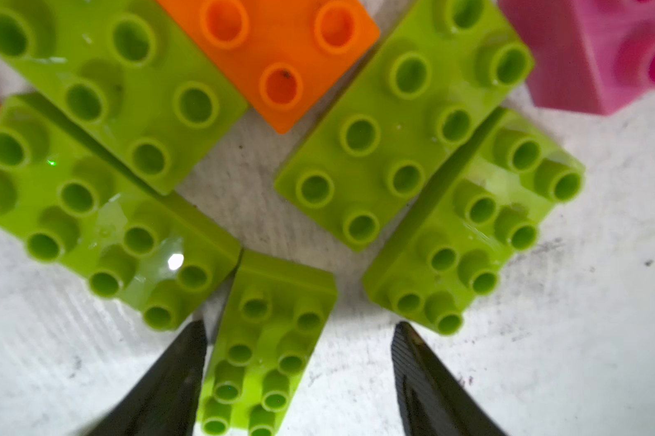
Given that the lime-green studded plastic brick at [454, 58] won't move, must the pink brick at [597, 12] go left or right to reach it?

Left

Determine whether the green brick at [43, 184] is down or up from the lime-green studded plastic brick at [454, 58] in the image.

Down

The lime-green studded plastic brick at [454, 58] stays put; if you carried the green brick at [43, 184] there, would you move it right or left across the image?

Right

